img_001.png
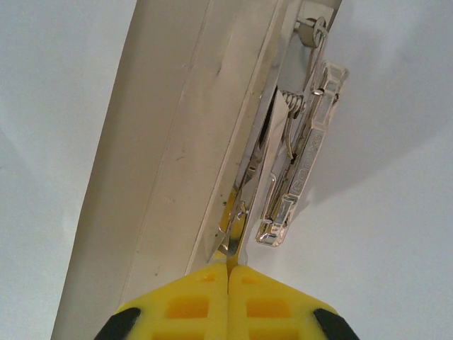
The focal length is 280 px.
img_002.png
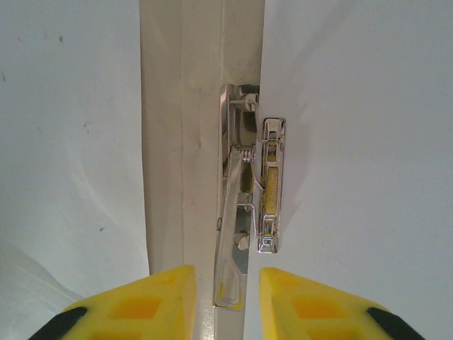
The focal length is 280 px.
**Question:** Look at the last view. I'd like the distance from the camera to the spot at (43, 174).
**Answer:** 149 millimeters

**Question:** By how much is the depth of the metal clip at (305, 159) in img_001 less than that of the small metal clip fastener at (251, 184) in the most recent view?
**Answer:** 41 millimeters

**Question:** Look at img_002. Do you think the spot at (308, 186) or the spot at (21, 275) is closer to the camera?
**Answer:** the spot at (308, 186)

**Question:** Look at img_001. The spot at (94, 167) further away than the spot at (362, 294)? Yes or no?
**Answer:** no

